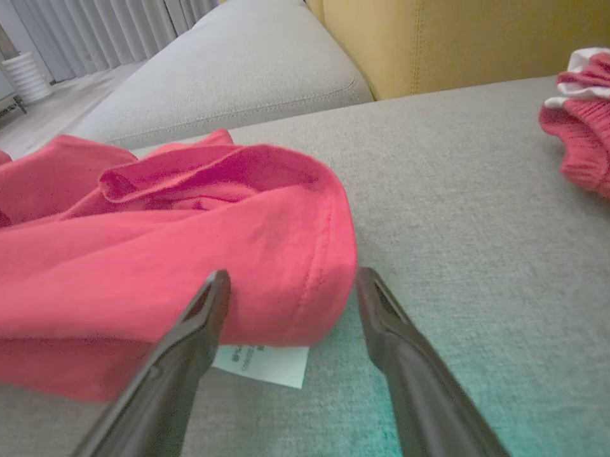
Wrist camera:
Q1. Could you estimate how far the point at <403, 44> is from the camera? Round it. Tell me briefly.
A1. I'd say 0.4 m.

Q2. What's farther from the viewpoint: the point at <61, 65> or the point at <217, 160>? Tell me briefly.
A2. It would be the point at <61, 65>.

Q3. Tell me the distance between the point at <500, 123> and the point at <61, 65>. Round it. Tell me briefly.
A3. I'd say 4.3 m.

